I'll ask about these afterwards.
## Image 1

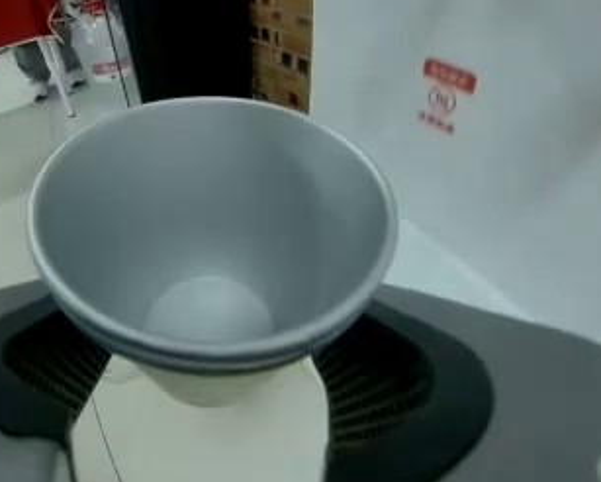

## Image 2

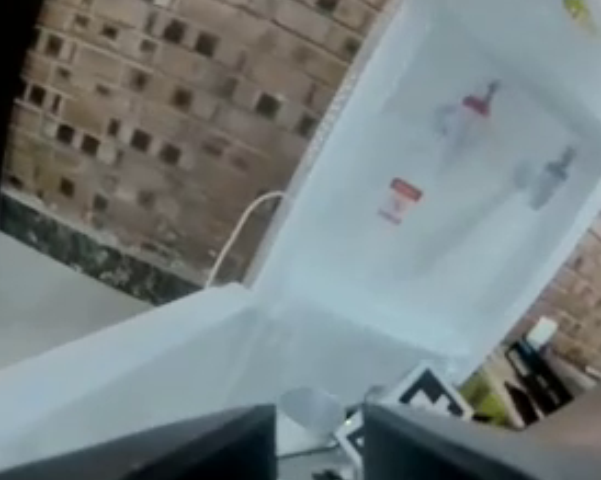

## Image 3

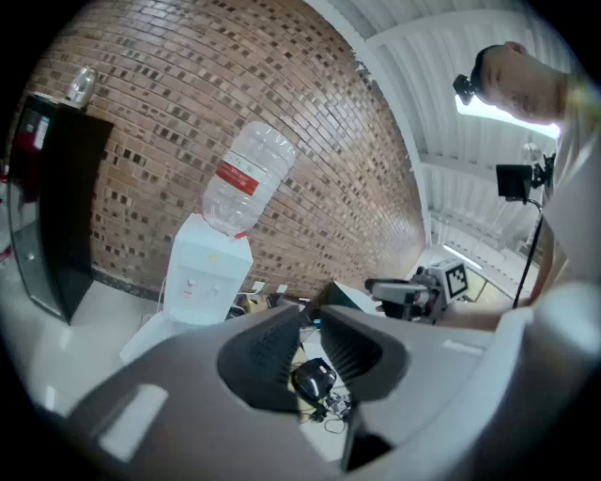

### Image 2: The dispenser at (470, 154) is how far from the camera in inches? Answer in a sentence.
It's roughly 11.4 inches from the lens.

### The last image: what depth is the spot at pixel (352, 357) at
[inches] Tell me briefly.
3.0 inches.

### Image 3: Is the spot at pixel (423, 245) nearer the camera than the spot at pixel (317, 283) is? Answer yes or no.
no

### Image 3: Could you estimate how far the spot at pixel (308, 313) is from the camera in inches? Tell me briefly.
Looks like 47.3 inches.

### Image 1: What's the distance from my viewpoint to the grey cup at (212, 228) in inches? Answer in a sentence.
I'd estimate 4.1 inches.

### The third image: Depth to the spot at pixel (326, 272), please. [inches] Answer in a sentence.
I'd say 61.5 inches.

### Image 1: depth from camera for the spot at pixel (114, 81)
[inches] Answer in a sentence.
That's 40.6 inches.

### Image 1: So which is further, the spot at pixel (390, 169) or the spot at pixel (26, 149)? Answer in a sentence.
The spot at pixel (26, 149) is the farther one.

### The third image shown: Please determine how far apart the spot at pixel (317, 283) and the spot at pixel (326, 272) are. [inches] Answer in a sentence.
I get 6.3 inches.

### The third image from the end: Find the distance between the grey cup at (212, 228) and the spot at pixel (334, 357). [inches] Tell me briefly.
About 2.2 inches, straight-line.

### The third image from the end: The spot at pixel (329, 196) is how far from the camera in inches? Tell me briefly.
Approximately 3.5 inches.

